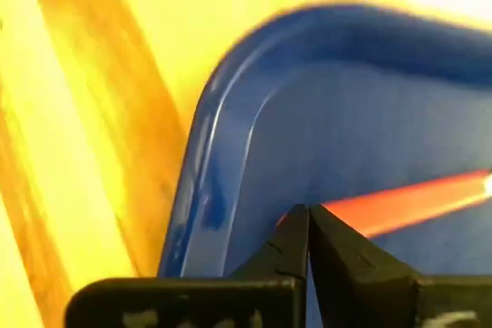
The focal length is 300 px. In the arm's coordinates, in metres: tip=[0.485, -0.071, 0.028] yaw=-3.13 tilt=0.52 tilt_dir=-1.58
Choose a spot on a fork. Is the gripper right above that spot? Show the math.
Fork: pixel (429, 200)
Where the gripper would land: (304, 214)
Gap right in the image ~ 0.058 m
Gap up in the image ~ 0.006 m
Image right, in the arm's axes = (cos(yaw), sin(yaw)) = (cos(-3.13), sin(-3.13)) = (-1.000, -0.012)
Image up, in the arm's axes = (-sin(yaw), cos(yaw)) = (0.012, -1.000)
Move = gap right * image right + gap up * image up = 0.058 * (-1.000, -0.012) + 0.006 * (0.012, -1.000) = (-0.058, -0.007) m
Target = tip + move = (0.485, -0.071) + (-0.058, -0.007) = (0.427, -0.078) m
Length of the move = sqrt((-0.058)**2 + (-0.007)**2) = 0.058 m
Lined up (within 0.02 m)? 0.058 >= 0.02, so no
